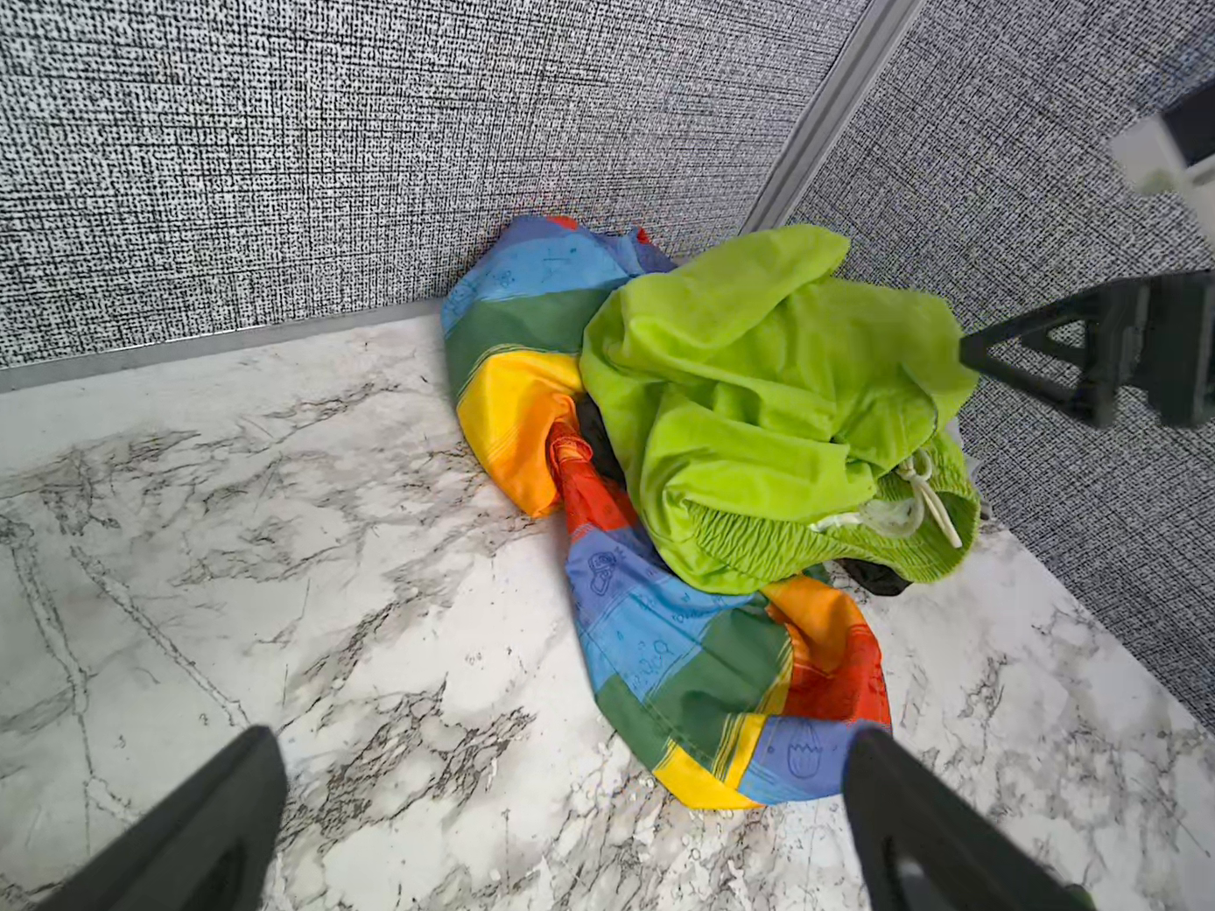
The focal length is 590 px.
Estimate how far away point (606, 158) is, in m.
0.59
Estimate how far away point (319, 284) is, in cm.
49.6
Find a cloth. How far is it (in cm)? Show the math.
Location: (775, 379)
Edge pixels: (604, 421), (968, 395)
Size in the image = √((968 - 604)² + (421 - 395)²) = 365 px
Real size ≈ 25.7 cm
Distance from the camera = focal length · real size / size in the image = 590 · 25.7 / 365 = 41.5 cm
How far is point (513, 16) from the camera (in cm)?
44.2
